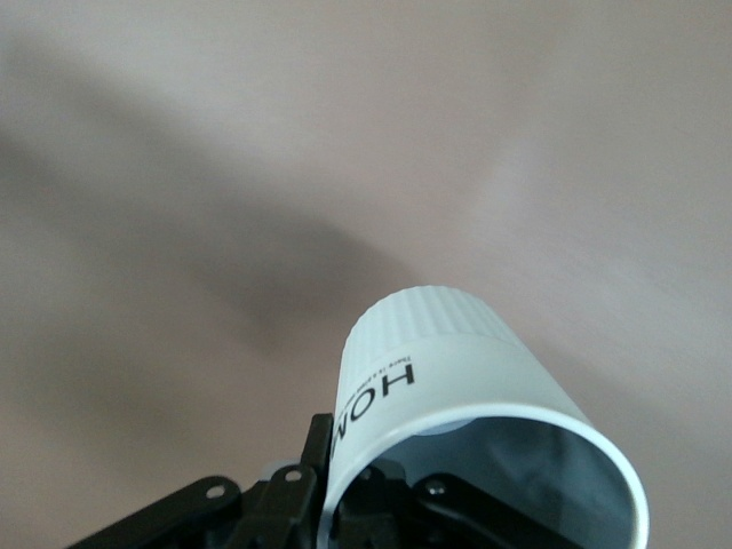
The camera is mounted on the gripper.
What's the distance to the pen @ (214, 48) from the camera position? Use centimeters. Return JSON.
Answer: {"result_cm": null}
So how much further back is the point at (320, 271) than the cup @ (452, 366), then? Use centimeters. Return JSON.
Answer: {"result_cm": 24}
